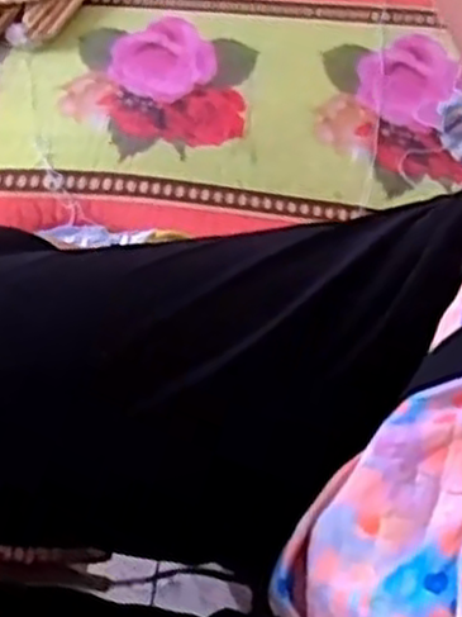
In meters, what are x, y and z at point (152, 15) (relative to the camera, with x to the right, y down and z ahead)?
(-0.071, -0.272, 0.842)

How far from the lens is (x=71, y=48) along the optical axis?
82.5 cm

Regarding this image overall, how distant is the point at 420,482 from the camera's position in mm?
352

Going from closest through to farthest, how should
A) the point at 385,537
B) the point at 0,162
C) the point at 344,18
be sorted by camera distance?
1. the point at 385,537
2. the point at 0,162
3. the point at 344,18

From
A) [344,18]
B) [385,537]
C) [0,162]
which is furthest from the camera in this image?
[344,18]

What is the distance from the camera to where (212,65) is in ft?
2.68

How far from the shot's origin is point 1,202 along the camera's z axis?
75.2cm

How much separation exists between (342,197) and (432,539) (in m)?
0.47

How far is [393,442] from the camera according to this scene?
1.168ft

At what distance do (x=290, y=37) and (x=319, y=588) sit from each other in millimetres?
594

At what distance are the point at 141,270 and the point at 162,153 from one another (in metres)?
0.39

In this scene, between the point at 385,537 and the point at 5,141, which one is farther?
the point at 5,141

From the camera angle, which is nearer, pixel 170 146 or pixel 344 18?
pixel 170 146

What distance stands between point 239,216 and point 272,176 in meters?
0.05

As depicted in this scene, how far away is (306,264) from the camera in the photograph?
0.41m

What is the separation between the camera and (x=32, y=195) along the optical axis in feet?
2.47

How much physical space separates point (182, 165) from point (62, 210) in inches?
4.20

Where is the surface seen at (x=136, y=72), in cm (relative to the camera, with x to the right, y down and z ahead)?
(-8.3, -20.9, 81.0)

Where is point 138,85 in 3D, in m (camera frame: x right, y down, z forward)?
(-0.080, -0.195, 0.803)

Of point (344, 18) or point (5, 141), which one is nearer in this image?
point (5, 141)

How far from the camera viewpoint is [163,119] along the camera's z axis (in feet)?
2.56

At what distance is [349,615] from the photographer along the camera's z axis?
1.145 ft

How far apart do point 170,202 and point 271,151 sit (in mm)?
102
